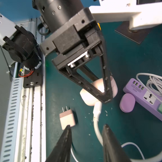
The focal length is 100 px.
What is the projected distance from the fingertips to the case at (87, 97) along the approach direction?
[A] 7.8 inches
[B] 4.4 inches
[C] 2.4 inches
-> [C]
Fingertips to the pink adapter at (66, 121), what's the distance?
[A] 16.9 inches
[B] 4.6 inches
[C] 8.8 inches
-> [C]
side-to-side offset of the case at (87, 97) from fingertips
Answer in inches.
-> 0.1 inches to the right
